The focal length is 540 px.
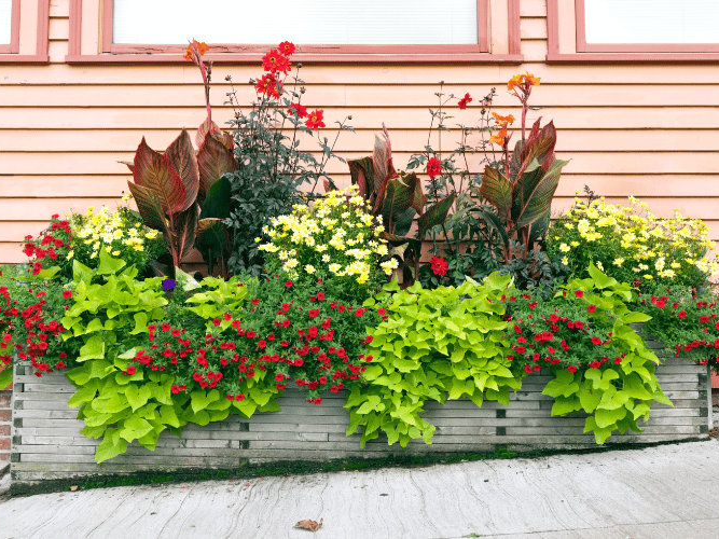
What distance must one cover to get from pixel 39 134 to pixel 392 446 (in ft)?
9.38

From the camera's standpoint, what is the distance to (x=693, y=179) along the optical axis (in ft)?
11.0

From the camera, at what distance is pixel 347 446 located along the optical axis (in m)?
2.51

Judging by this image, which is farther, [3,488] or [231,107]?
[231,107]

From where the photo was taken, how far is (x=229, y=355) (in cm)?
231

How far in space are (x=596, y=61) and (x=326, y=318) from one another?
2441 mm

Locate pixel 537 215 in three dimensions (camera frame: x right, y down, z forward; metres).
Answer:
(0.95, -0.29, 2.87)

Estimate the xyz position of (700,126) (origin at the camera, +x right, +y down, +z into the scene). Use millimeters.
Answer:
(2125, -891, 3345)

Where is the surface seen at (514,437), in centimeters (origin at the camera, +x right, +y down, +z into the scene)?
(74, 80, 254)

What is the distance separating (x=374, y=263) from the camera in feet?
9.08

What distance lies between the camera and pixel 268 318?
2.39m

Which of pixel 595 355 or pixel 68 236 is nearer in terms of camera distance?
pixel 595 355

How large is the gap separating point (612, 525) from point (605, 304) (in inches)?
37.5

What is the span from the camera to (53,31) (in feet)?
11.0

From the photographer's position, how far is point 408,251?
324 centimetres

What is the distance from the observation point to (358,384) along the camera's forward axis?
2430 millimetres

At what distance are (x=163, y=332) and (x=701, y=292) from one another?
2709 mm

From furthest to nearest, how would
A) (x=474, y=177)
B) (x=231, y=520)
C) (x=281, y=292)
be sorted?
(x=474, y=177)
(x=281, y=292)
(x=231, y=520)

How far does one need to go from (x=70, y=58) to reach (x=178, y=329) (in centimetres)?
208

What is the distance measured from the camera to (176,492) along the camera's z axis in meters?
2.35

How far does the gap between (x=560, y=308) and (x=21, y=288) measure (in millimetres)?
2527

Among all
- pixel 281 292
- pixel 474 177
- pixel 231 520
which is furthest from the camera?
pixel 474 177

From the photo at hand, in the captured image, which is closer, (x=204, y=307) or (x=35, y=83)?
(x=204, y=307)
